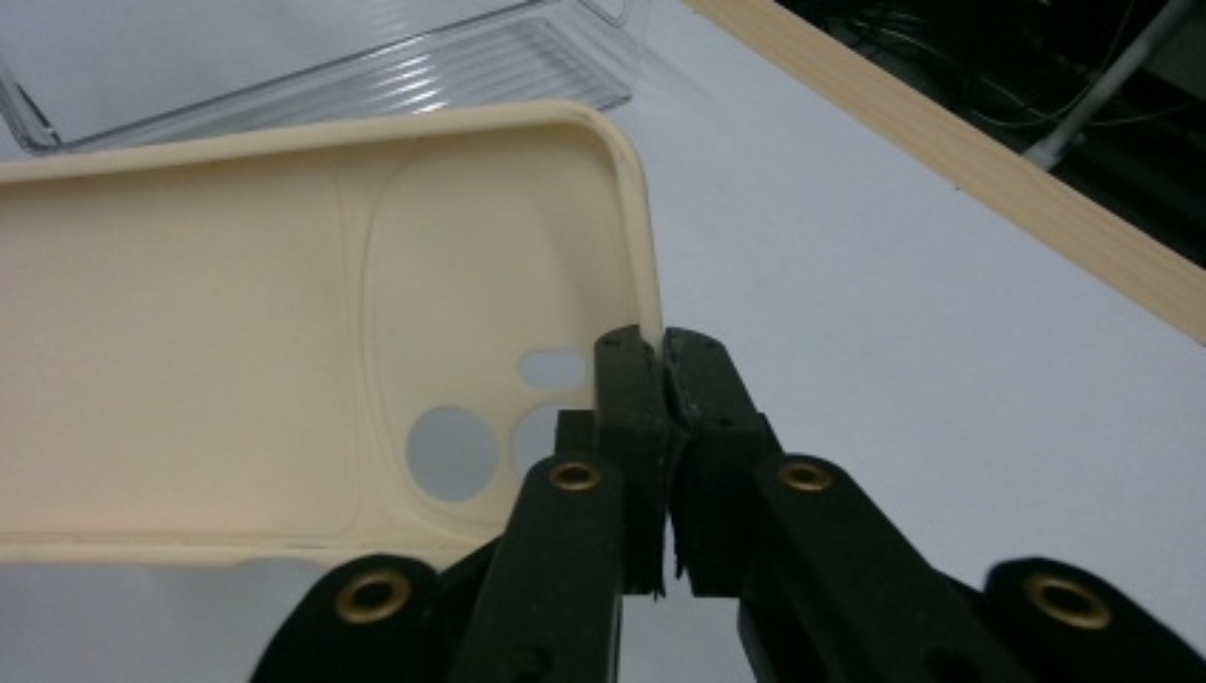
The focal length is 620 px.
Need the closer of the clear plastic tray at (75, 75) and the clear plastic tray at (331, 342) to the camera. That would be the clear plastic tray at (331, 342).
